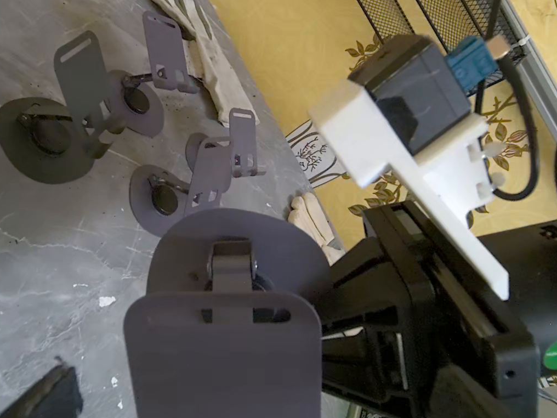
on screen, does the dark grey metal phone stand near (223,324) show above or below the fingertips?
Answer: above
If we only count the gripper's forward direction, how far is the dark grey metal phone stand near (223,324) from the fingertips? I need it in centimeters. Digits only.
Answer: 1.9
